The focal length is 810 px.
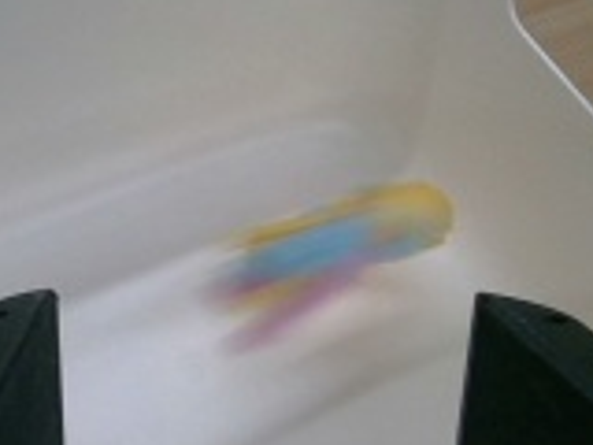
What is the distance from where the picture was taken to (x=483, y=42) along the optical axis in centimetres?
28.3

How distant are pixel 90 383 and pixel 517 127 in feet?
0.543

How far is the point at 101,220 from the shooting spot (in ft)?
0.951

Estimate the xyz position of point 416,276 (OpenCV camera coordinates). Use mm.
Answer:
(44, 21, 313)

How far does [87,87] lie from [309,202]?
101mm

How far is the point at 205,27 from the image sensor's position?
27.0 cm

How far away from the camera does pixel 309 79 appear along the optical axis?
319 mm

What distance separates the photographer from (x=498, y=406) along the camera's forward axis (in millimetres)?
96

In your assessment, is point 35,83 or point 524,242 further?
point 524,242

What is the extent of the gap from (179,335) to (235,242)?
4.4 centimetres

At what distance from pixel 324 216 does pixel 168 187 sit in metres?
0.061

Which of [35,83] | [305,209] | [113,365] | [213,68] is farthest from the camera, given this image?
[305,209]

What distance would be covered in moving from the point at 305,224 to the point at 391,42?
0.072m

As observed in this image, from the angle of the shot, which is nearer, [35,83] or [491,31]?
[35,83]

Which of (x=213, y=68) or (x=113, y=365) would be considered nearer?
(x=113, y=365)

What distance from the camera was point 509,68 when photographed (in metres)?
0.277

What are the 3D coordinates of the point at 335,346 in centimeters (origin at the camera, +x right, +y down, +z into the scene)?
(1.3, 4.5, 29.0)

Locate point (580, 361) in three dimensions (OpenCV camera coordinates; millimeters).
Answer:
(29, 15, 88)

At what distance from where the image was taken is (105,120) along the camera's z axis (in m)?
0.274

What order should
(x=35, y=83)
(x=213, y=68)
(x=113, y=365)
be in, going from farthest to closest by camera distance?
(x=213, y=68), (x=113, y=365), (x=35, y=83)

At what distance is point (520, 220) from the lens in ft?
0.969

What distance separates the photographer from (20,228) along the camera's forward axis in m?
0.277

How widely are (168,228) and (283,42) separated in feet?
0.255
